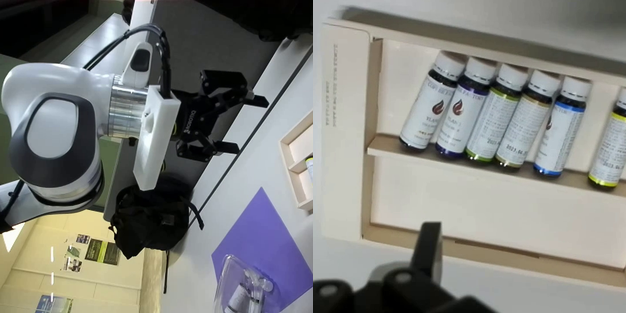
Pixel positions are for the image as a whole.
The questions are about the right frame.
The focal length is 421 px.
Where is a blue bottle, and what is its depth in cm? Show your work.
Pixel: (563, 127)
Opposite edges: (544, 176), (580, 79)
Span in the image = √((580 − 544)² + (176 − 79)²) = 103 px
Actual span ≈ 7.9 cm
Depth = focal length × actual span ÷ span in the image = 421 × 7.9 ÷ 103 = 32.3 cm
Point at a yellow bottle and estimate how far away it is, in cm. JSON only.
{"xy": [616, 147], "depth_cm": 32.5}
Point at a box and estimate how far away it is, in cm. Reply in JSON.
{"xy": [499, 208], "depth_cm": 37.5}
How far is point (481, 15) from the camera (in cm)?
30.7
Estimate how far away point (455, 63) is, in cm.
30.6
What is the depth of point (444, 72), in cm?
30.8
